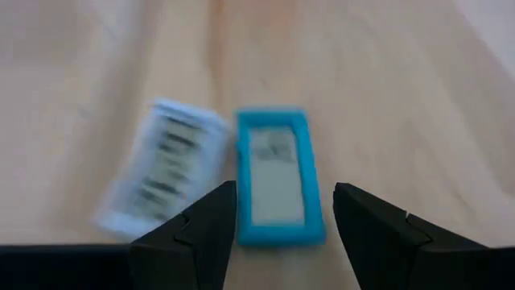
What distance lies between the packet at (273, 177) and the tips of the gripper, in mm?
Around 9 mm.
